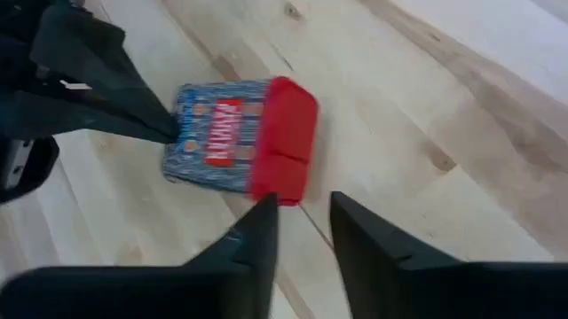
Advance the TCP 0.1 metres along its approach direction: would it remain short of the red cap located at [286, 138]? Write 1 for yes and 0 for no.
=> 0
